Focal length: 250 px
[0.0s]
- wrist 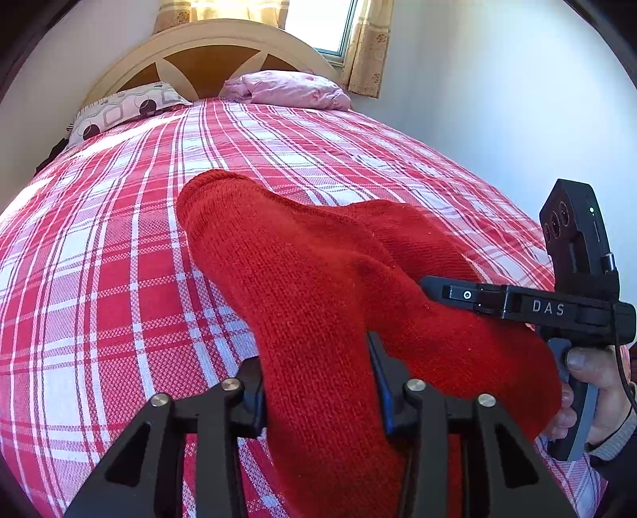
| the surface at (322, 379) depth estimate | 7.6 centimeters |
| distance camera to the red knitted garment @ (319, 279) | 9.7 centimeters |
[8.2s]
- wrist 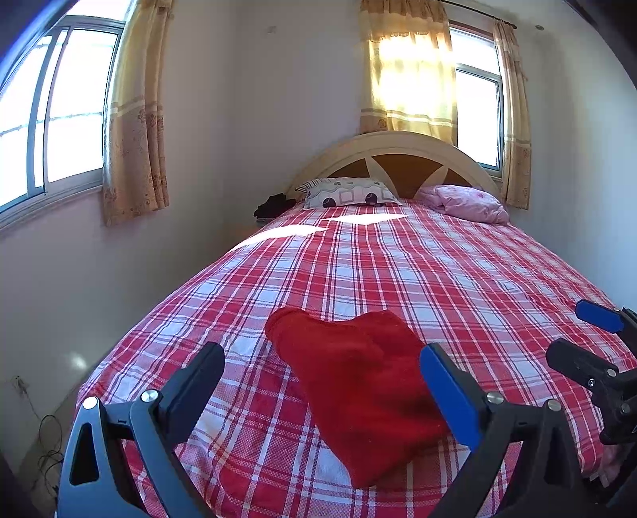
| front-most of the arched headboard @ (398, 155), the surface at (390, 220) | the surface at (390, 220) |
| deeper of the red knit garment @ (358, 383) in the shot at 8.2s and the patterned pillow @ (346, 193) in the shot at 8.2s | the patterned pillow |
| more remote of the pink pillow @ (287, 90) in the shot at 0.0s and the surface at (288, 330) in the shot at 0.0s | the pink pillow @ (287, 90) in the shot at 0.0s |
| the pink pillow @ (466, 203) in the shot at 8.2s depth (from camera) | 123.5 centimeters |
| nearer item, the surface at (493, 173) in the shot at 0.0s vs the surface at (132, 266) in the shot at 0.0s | the surface at (132, 266) in the shot at 0.0s |
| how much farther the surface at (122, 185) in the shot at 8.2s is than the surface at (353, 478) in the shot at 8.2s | 60.2 centimeters |
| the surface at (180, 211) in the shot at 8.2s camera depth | 133.3 centimeters |
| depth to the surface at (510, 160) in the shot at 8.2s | 131.5 centimeters |
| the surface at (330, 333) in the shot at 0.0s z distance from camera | 8.5 centimeters |
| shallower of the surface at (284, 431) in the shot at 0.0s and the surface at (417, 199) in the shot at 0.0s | the surface at (284, 431) in the shot at 0.0s |
